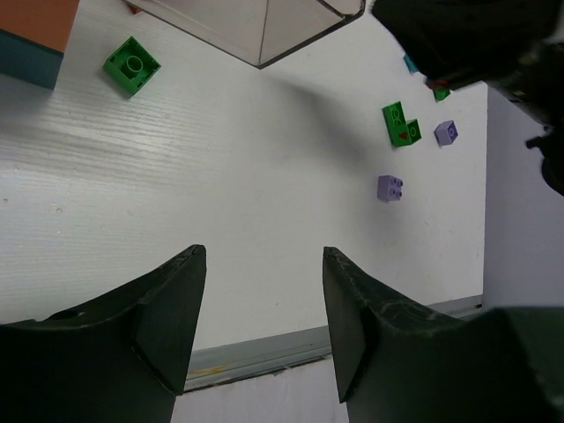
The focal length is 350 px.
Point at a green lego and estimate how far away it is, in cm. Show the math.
Location: (132, 66)
Endpoints: (116, 81), (146, 51)
Apparent size = sqrt((146 - 116)^2 + (81 - 51)^2) = 42 px
Real size ≈ 3.6 cm
Depth = focal length * real size / apparent size = 350 * 3.6 / 42 = 30.0 cm
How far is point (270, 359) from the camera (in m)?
0.40
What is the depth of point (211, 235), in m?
0.35
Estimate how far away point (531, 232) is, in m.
0.71
